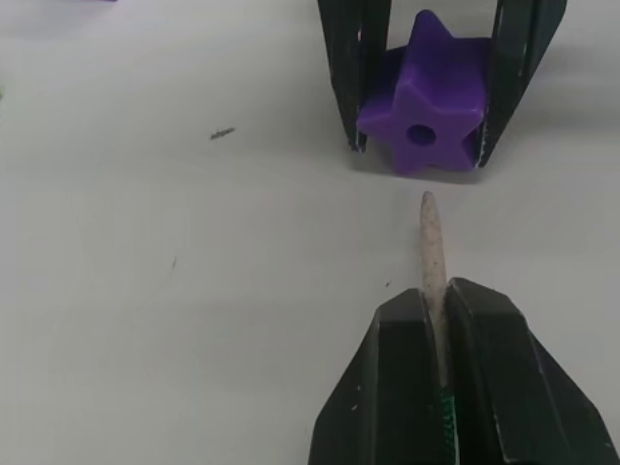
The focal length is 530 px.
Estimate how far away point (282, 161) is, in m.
0.152
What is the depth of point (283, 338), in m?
0.122
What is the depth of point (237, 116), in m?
0.163
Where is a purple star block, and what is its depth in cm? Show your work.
Location: (424, 108)
Endpoints: (411, 171), (438, 20)
Size in pixels = √((438 − 411)² + (171 − 20)²) = 153 px
Real size ≈ 3.9 cm
Distance from the camera = focal length × real size ÷ size in pixels = 530 × 3.9 ÷ 153 = 13.5 cm
